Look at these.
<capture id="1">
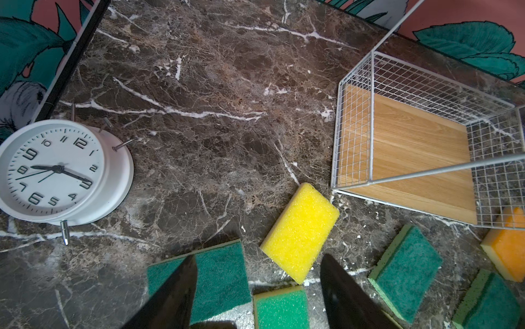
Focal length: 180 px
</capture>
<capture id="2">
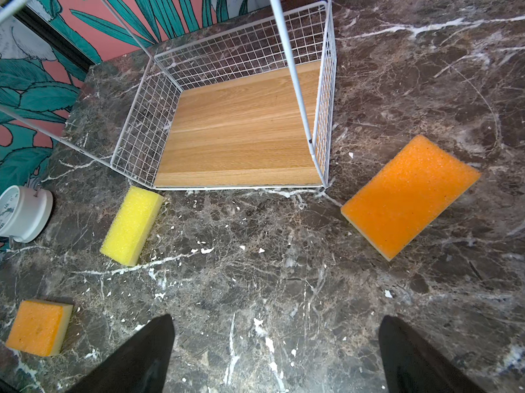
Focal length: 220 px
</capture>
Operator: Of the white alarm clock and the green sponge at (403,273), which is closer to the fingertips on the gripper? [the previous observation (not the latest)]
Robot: white alarm clock
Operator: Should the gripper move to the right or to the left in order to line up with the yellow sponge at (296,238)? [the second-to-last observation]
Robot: right
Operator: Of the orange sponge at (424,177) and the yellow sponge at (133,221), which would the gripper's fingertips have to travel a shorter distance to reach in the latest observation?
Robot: orange sponge
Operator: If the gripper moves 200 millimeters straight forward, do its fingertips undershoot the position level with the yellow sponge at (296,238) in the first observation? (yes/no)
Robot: no
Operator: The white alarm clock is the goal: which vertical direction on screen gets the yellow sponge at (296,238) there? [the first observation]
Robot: up
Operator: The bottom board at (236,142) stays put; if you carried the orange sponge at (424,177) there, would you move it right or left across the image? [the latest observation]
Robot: left
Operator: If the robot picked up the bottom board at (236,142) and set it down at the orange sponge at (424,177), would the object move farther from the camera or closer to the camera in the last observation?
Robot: closer
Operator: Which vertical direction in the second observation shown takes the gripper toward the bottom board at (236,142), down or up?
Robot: up
